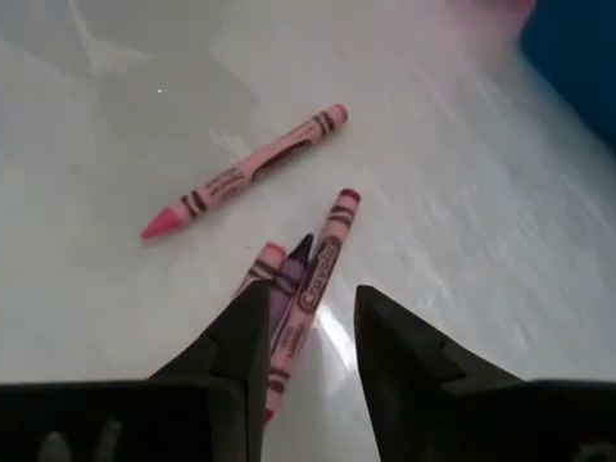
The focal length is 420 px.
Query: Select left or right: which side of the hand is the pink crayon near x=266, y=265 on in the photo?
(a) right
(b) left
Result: (b) left
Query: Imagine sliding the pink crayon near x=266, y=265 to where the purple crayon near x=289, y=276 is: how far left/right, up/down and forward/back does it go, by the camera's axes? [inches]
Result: right 0.3 inches, then down 0.2 inches, then back 0.0 inches
